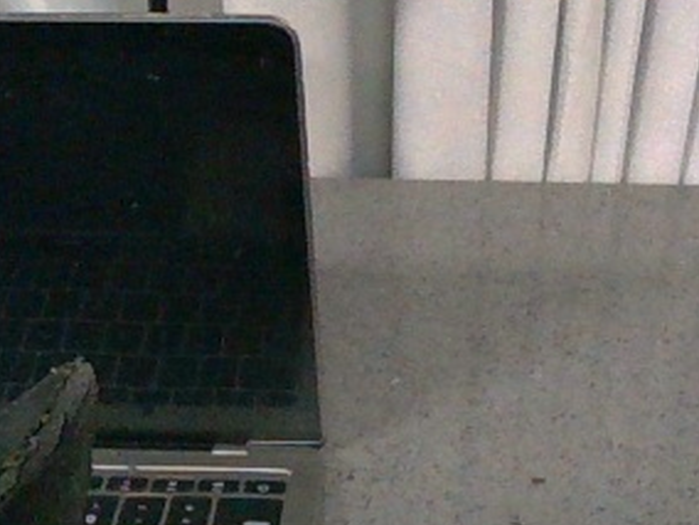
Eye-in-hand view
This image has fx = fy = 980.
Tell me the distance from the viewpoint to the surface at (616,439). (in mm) Close to 447 millimeters.
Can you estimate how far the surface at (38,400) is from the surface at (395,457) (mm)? Best guess: 363 millimeters.
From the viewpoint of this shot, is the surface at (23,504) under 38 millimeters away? No
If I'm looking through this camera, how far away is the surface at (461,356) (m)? Roughly 0.496 meters from the viewpoint.
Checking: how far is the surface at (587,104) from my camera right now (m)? It's roughly 0.592 meters from the lens.
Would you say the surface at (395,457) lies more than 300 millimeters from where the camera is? Yes
